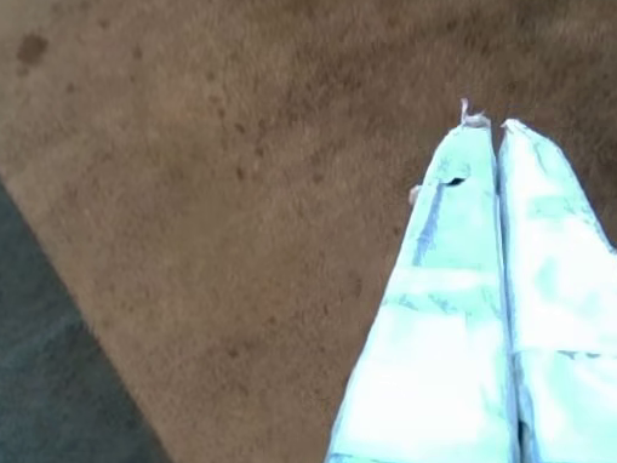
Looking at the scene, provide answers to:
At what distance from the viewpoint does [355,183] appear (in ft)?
1.806

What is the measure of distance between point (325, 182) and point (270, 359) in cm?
13.4

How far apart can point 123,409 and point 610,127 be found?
0.404 meters

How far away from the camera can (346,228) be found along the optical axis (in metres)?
0.557

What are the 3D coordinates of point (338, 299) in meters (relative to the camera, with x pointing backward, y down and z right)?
(-0.566, 0.049, 0.024)

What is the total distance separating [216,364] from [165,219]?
0.110 m

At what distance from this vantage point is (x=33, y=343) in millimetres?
608

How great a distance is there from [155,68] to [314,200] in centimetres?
14.4

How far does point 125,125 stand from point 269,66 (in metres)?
0.111

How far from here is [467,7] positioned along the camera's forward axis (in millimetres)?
520

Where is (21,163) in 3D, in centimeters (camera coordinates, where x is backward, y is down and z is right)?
(-58.9, -5.0, -20.1)

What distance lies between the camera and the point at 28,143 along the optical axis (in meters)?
0.586

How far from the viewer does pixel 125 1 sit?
0.559 m

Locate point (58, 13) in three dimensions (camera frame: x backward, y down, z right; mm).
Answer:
(-569, -153, -171)

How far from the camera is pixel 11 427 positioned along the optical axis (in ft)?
2.036

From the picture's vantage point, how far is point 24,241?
597 millimetres

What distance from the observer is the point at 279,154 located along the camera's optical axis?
55.7 cm
